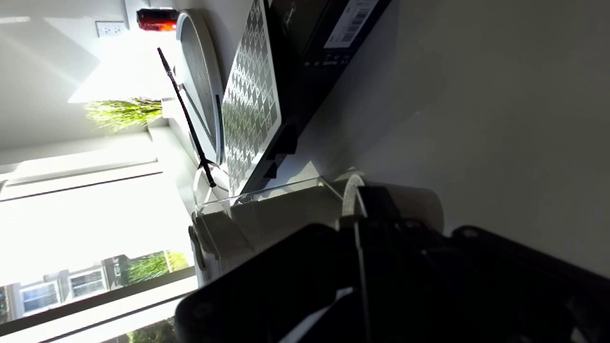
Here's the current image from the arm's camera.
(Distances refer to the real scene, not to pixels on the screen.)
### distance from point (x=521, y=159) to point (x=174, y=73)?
About 1286 millimetres.

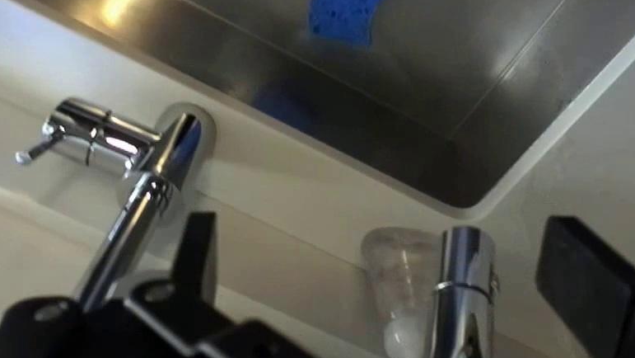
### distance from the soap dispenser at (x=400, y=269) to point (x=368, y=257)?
About 42 millimetres.

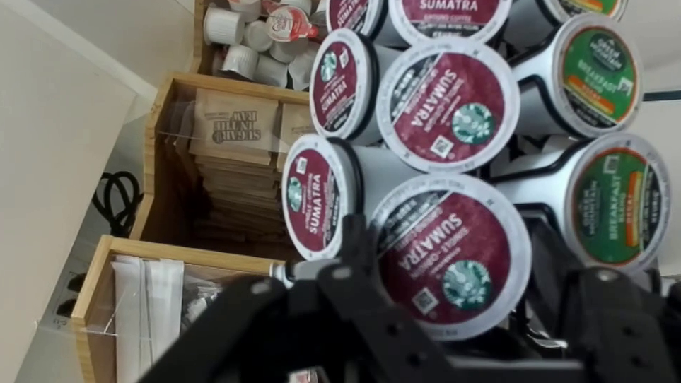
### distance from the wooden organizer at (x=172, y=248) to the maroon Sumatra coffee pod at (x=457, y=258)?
About 229 millimetres.

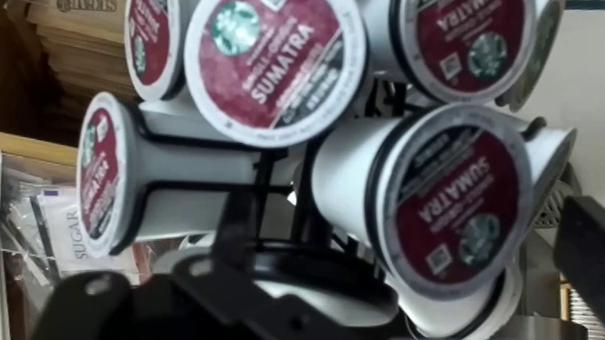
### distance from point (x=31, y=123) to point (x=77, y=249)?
About 171 millimetres.

